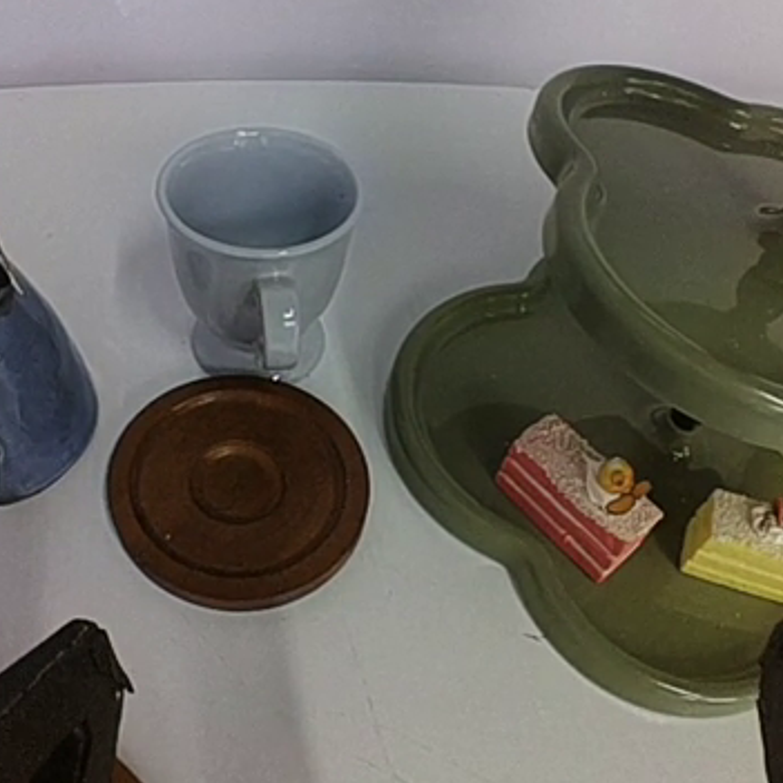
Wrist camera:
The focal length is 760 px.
Quick one, camera's view: which side of the pale grey-blue cup is closer to the gripper, left or right?
A) right
B) left
A) right
After flipping this image so left swaps with right, is the pale grey-blue cup on the right or left?
A) right
B) left
A) right
